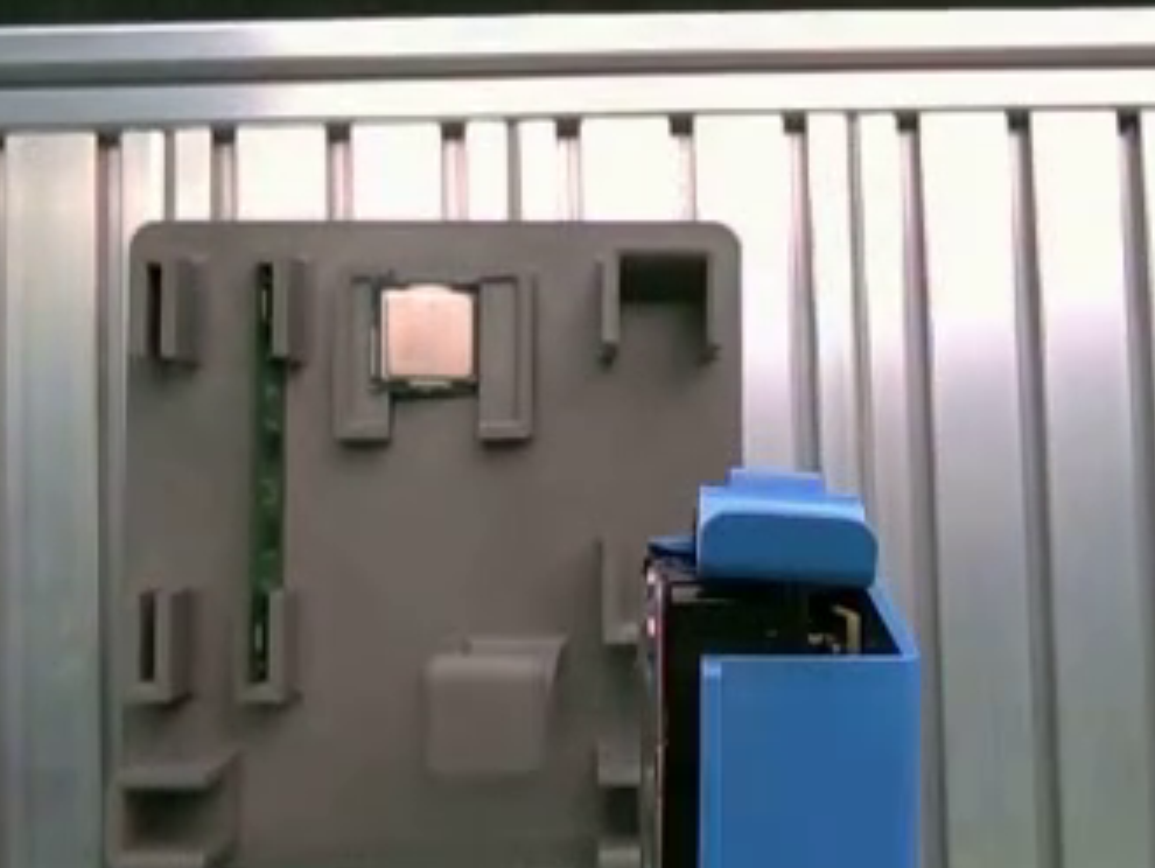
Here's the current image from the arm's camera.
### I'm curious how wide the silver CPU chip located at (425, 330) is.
3.1 cm, roughly.

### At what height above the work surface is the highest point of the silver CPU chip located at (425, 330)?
It reaches 1.9 cm.

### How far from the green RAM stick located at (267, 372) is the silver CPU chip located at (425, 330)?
roughly 5.2 cm

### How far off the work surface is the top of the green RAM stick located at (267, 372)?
Its top is 2.6 cm up.

